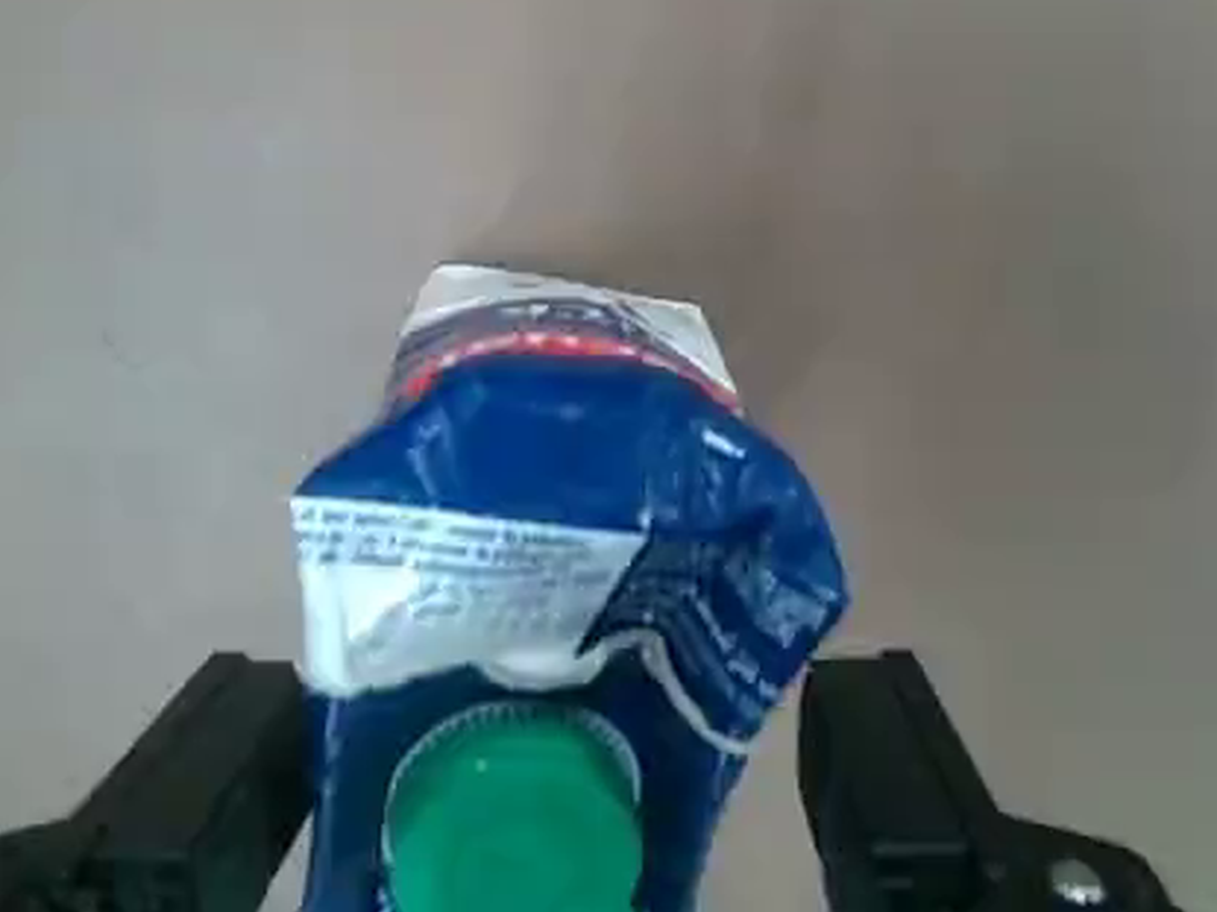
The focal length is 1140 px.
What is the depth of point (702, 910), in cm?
34.5
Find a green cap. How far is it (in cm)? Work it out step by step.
Pixel: (508, 822)
Edge pixels: (391, 863), (638, 832)
Apparent size = sqrt((638 - 391)^2 + (863 - 832)^2) = 249 px
Physical size: about 3.1 cm
Distance from the camera = focal length * physical size / apparent size = 1140 * 3.1 / 249 = 14.2 cm
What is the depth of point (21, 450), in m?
0.31
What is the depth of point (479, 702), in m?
0.14
